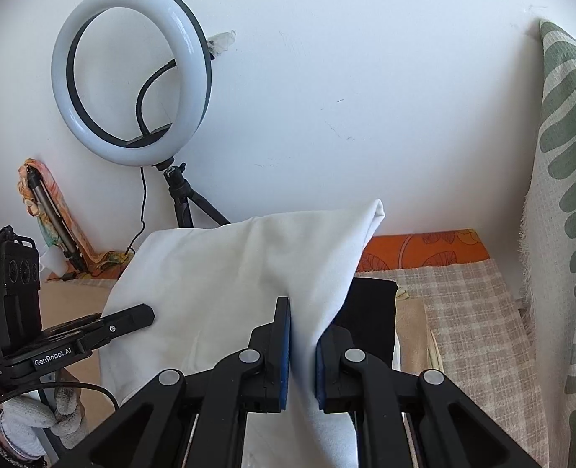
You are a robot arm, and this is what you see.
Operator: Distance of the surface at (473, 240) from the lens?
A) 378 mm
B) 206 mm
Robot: A
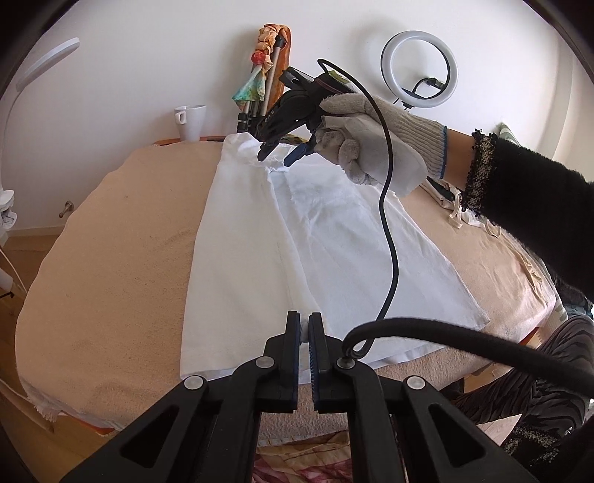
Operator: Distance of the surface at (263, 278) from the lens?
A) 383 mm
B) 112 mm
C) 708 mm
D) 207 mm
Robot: D
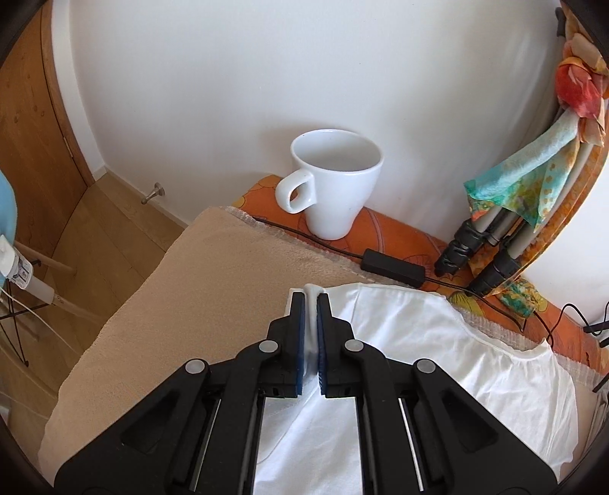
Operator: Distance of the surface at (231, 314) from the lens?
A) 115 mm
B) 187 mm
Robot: B
